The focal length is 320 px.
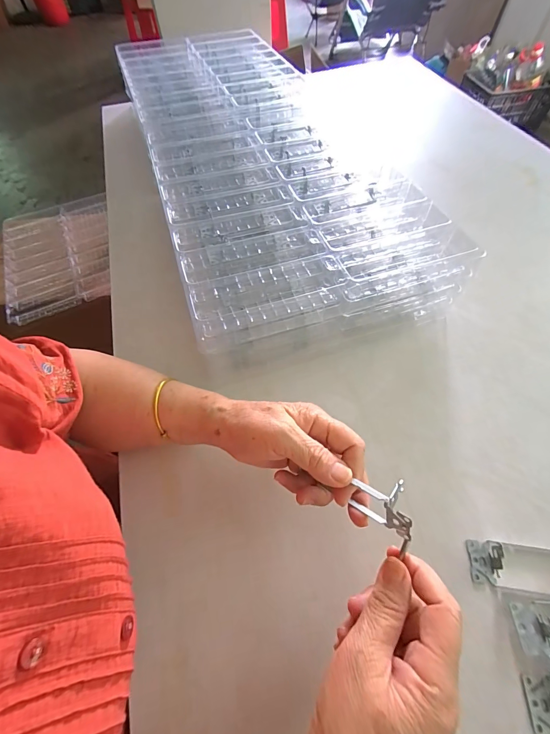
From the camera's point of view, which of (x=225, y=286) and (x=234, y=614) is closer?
(x=234, y=614)

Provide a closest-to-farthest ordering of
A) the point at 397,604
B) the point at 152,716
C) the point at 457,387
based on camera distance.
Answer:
the point at 397,604 < the point at 152,716 < the point at 457,387

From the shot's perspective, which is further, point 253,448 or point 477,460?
point 477,460

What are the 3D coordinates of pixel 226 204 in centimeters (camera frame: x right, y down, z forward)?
(-7.2, -24.0, 44.6)

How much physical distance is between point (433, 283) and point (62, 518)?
1.414 ft

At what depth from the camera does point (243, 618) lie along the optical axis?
0.31m

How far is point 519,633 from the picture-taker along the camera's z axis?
294 mm

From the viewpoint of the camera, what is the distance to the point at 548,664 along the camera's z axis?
28.4cm

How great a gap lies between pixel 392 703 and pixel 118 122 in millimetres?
1005

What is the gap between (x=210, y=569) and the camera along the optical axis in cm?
33.1

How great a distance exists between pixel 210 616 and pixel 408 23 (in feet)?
8.80

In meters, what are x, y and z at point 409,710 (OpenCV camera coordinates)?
(0.074, 0.187, 0.200)

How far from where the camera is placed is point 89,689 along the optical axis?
210mm

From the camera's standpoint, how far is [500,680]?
289 millimetres

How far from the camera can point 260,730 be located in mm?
285

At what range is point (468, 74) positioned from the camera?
5.351 ft

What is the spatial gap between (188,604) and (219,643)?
0.04 m

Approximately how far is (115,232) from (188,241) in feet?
0.76

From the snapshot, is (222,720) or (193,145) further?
(193,145)

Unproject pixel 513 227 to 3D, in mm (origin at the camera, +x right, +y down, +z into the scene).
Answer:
(405, -243, 531)

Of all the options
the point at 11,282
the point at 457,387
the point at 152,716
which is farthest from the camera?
the point at 11,282

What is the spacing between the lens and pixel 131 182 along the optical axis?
0.60 m

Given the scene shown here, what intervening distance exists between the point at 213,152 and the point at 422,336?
0.43 metres
